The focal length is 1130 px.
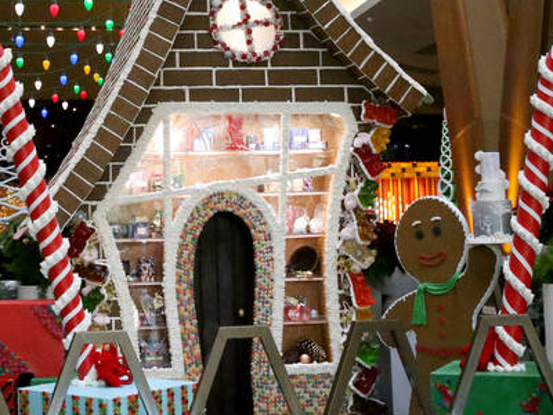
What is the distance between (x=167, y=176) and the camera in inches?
297

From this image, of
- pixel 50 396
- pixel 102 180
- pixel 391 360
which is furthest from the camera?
pixel 391 360

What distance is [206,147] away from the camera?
7.78m

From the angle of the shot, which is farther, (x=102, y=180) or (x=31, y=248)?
(x=31, y=248)

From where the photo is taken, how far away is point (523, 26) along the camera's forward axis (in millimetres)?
9385

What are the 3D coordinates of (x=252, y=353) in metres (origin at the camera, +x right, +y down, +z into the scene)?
(-0.17, 0.97, 7.68)

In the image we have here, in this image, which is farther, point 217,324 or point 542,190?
point 217,324

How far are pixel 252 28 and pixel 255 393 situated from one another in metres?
2.40

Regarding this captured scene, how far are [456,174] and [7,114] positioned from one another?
618cm

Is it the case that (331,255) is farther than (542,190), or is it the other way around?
(331,255)

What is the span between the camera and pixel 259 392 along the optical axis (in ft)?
24.9

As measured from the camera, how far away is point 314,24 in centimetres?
766

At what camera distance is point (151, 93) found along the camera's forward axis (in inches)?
287

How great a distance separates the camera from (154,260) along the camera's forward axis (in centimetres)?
756

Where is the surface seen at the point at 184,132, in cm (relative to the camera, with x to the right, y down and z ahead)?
(-62, -51, 769)

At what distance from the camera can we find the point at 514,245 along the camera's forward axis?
6144 mm

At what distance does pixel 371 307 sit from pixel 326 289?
0.43 metres

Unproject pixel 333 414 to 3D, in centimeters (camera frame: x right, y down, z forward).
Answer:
(24, 90, 513)

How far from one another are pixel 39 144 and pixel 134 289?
901 inches

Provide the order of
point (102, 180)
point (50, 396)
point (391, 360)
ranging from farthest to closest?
point (391, 360)
point (102, 180)
point (50, 396)

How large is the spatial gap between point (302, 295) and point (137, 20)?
87.0 inches

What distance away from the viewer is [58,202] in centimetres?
674

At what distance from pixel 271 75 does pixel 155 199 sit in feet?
3.76
